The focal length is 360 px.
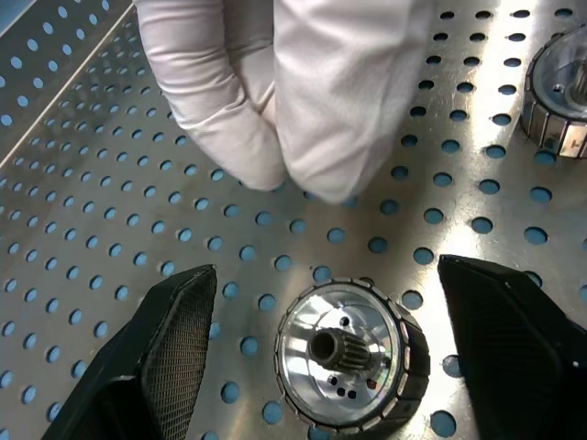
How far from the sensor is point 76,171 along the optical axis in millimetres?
208

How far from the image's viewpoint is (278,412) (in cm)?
11.9

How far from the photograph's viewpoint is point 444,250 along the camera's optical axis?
0.422 feet

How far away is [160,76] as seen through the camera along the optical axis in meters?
0.096

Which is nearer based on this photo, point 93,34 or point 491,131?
point 491,131

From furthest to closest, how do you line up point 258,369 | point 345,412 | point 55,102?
point 55,102, point 258,369, point 345,412

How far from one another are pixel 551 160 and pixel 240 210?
4.92 inches

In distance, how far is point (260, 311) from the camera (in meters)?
0.138

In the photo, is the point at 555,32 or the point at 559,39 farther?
the point at 555,32

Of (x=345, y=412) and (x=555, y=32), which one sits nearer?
(x=345, y=412)

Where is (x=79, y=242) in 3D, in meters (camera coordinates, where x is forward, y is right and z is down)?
(0.181, -0.109, 0.010)

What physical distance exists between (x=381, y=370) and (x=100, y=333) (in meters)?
0.122

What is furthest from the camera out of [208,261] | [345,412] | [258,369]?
[208,261]

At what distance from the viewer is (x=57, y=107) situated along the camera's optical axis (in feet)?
0.802

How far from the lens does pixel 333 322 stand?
10.3cm

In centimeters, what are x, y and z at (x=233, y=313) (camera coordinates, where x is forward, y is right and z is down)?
(14.0, -2.4, 3.5)

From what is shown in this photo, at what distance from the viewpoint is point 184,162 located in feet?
0.613

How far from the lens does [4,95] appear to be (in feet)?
0.737

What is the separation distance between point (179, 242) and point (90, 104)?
141mm

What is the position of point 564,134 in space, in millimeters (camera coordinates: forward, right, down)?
(125, 95, -31)

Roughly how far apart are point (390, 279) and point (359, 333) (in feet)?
0.118

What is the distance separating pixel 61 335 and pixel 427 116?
189 mm

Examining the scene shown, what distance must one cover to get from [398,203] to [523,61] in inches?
3.48
